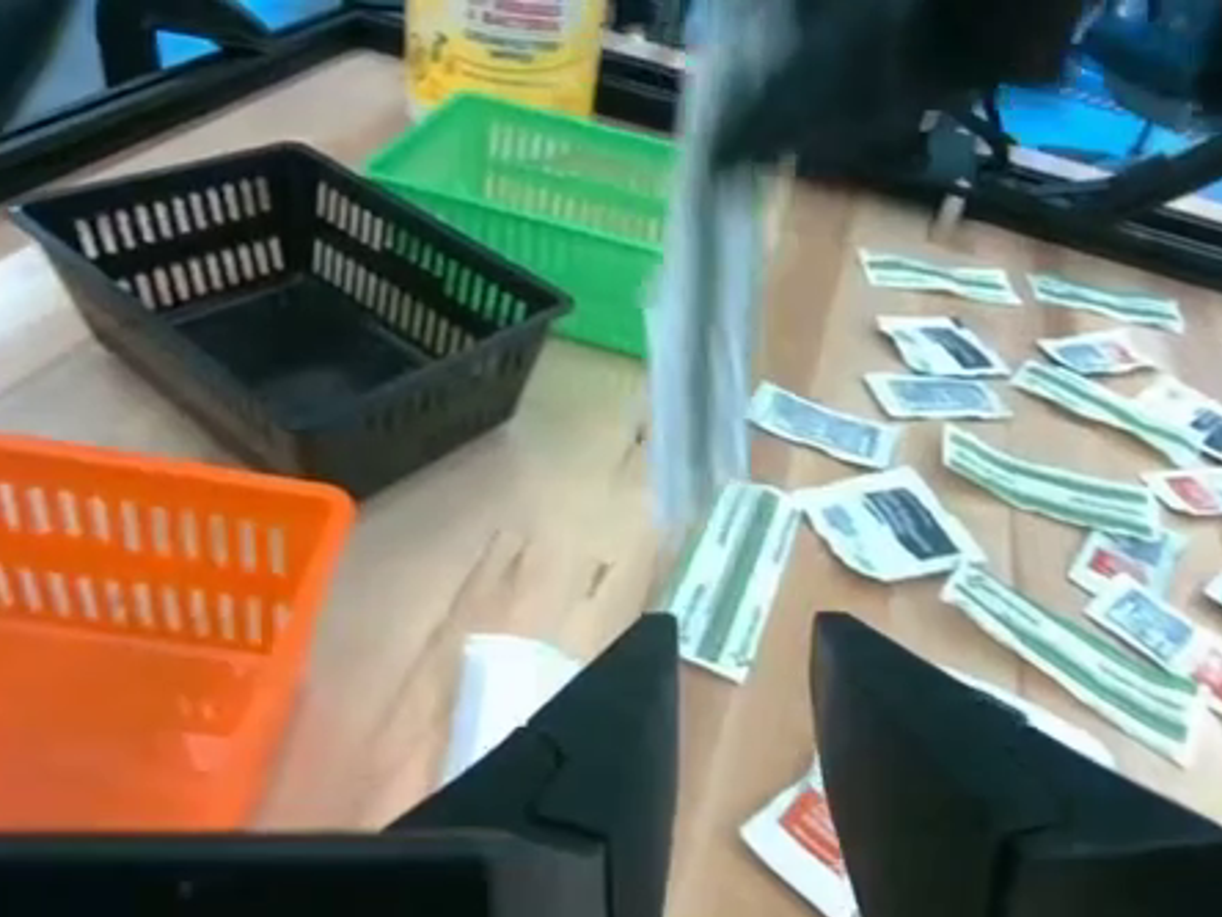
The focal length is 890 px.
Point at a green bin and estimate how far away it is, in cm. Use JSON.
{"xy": [543, 180], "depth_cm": 45.2}
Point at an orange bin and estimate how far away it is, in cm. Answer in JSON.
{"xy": [53, 593], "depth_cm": 23.2}
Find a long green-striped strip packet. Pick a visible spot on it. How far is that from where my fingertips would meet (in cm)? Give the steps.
Where the fingertips would meet: at (751, 660), depth ≈ 11.0 cm
Long green-striped strip packet: at (1052, 384), depth ≈ 43.6 cm
Ahead = object depth − fingertip depth = 43.6 − 11.0 = 32.6 cm
Right of the fingertips ≈ 17.8 cm
Down from the fingertips ≈ -7.8 cm
Straight-line distance = √(ahead² + right² + down²) = √(32.6² + 17.8² + (-7.8)²) = 38.0 cm
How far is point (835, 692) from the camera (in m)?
0.09
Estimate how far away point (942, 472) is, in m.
0.37
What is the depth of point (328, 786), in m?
0.22
